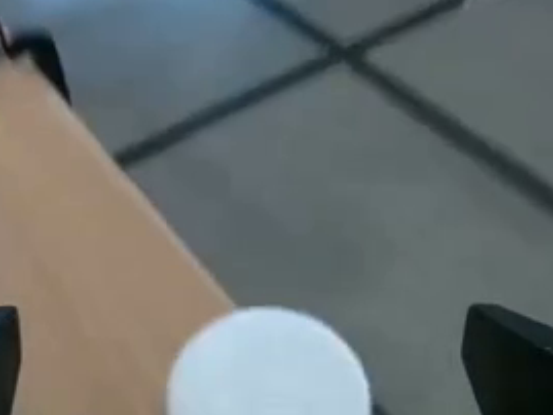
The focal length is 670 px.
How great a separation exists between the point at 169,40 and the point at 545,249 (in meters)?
1.235

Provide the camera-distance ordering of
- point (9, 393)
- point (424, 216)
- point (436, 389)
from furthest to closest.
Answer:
point (424, 216) > point (436, 389) > point (9, 393)

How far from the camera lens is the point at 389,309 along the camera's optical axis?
143.3cm

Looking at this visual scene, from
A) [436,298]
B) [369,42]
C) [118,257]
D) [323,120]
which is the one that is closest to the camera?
[118,257]

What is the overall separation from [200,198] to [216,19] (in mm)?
779

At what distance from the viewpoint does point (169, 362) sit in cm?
29.2

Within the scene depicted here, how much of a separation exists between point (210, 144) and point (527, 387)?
5.540ft

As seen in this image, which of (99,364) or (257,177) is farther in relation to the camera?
(257,177)

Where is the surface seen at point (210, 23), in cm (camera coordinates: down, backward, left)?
(-58.8, -214.4, 21.6)

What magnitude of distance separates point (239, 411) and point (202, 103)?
173.4 centimetres

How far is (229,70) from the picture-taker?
1978mm

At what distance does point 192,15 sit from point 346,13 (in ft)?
1.618

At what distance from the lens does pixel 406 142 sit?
1.777m

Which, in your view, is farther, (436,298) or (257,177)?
(257,177)

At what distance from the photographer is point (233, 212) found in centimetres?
160.3

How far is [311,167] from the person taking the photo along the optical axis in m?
1.712

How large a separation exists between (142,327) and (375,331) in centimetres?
114.0

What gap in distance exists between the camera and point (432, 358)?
1.362 metres

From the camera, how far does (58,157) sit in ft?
1.246

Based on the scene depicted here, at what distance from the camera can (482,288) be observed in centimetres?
148.0

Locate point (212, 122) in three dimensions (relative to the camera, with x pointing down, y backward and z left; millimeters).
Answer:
(-232, -1827, 179)

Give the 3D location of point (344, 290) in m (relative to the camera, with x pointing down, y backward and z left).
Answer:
(0.179, -1.460, -0.140)
